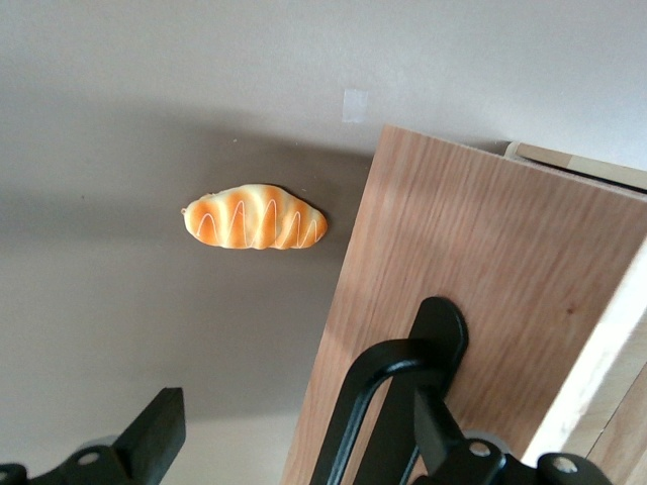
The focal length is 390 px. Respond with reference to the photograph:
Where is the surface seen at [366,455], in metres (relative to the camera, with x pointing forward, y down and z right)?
(0.188, 0.100, 0.019)

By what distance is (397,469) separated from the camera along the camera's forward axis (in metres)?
0.17

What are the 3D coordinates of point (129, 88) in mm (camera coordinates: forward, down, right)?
(312, -128, -158)

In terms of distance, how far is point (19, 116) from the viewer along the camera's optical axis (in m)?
0.30

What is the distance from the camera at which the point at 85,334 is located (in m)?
0.38

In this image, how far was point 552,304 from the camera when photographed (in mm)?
118

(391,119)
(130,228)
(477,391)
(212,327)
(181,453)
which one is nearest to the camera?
(477,391)

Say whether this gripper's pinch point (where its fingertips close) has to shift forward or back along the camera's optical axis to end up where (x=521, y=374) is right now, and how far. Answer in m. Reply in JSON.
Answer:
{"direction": "back", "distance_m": 0.039}

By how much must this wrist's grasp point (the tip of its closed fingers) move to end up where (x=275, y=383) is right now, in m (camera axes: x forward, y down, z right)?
(0.321, 0.115, -0.051)

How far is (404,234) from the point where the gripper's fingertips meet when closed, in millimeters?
84

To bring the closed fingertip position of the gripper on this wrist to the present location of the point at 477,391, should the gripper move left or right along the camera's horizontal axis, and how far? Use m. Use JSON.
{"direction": "right", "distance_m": 0.067}

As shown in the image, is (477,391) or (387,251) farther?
(387,251)

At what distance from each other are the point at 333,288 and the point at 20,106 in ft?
1.07

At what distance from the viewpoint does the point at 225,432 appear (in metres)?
0.49

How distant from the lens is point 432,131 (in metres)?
0.42

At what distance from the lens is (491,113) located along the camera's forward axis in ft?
1.43

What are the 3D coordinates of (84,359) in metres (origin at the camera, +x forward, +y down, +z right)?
(0.390, 0.111, -0.243)

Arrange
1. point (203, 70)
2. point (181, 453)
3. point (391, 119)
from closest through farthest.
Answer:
point (203, 70)
point (391, 119)
point (181, 453)

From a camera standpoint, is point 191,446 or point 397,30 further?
point 191,446

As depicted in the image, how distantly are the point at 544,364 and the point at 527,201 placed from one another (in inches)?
2.06

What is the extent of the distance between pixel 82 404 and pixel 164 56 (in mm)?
356

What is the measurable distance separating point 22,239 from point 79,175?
0.07 metres

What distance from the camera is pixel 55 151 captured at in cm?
31.2

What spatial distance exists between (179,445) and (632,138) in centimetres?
63.9

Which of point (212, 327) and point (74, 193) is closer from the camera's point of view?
point (74, 193)

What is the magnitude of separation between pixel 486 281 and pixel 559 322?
0.03m

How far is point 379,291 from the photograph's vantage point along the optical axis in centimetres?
21.0
